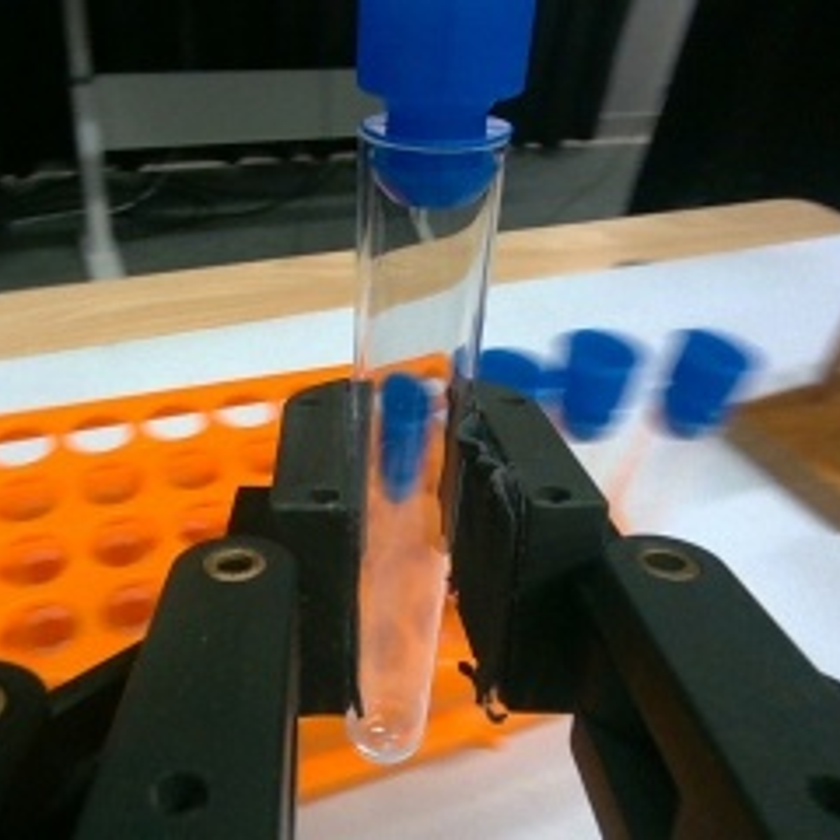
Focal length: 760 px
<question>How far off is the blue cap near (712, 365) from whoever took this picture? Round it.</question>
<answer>15 cm</answer>
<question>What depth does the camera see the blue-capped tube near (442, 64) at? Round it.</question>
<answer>6 cm</answer>
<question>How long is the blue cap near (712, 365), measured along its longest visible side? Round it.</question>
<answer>2 cm</answer>
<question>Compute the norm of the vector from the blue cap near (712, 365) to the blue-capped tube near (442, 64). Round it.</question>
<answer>11 cm</answer>
